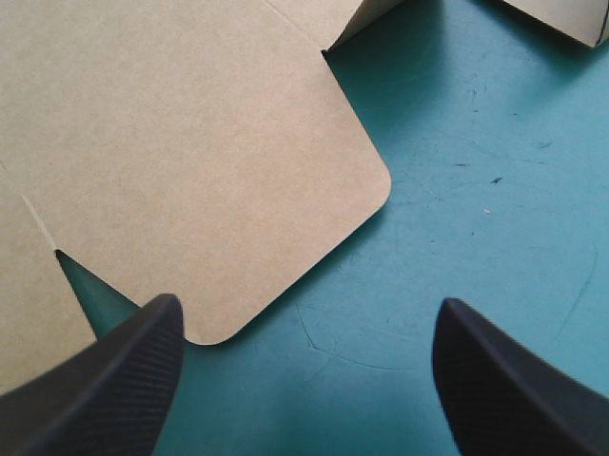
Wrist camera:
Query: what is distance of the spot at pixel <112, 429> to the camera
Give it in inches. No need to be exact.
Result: 3 inches.
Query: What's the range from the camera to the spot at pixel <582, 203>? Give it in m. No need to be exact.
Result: 0.23 metres.
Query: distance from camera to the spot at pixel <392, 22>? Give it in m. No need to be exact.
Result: 0.28 metres.
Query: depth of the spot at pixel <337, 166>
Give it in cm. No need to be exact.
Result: 25 centimetres.
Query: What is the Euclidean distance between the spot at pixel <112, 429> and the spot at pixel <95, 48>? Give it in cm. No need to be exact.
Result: 27 centimetres.
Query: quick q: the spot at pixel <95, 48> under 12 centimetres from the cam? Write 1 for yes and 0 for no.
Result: 0
